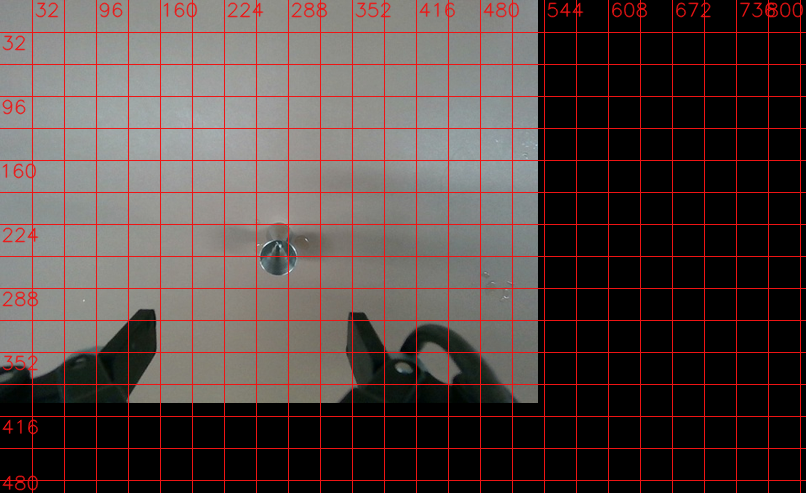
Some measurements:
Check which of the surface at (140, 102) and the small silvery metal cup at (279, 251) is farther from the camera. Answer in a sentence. The surface at (140, 102) is farther.
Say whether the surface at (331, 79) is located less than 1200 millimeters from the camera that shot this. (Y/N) Y
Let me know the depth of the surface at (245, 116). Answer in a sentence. It's 505 millimeters away.
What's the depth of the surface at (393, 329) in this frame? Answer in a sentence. The surface at (393, 329) sits about 550 millimeters away.
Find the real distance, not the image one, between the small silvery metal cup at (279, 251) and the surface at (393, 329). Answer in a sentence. I'd say 275 millimeters.
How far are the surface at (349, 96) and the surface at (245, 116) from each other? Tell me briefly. Straight line: 162 millimeters.
